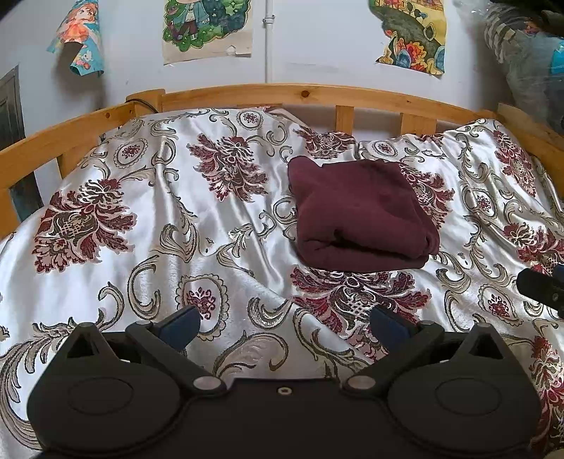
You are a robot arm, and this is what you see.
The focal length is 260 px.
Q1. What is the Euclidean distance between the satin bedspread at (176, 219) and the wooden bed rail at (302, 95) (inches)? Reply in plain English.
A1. They're about 19 inches apart.

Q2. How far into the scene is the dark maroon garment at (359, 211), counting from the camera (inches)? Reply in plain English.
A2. Maybe 12 inches.

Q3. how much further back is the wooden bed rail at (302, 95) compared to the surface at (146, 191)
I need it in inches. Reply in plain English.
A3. Approximately 10 inches.

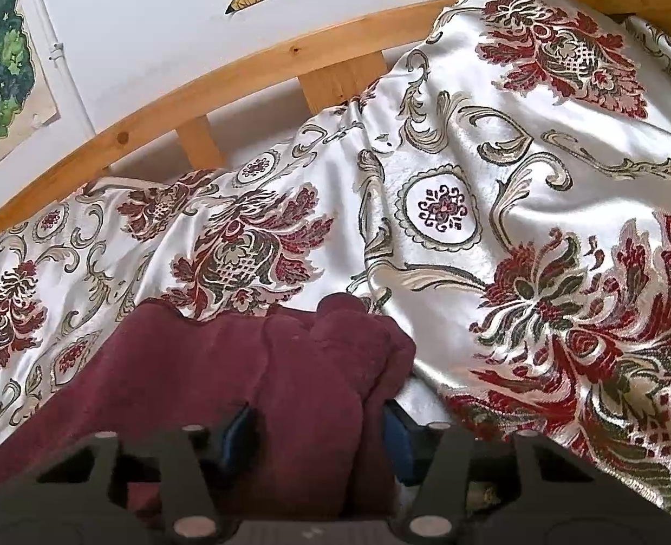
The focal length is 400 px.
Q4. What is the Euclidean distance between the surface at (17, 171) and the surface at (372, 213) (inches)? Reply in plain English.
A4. They're about 29 inches apart.

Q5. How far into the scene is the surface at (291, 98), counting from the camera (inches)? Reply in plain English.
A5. Maybe 21 inches.

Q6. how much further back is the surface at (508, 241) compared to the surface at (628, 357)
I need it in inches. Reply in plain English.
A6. Approximately 3 inches.

